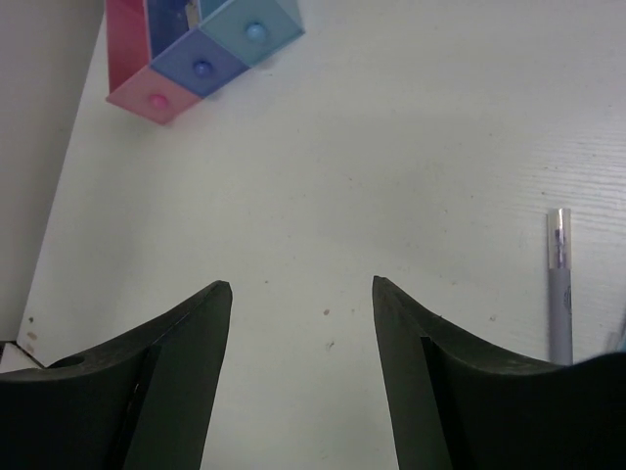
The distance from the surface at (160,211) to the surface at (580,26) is seventeen inches.
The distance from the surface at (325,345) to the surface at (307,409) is two inches.
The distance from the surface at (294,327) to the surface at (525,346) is seven inches.
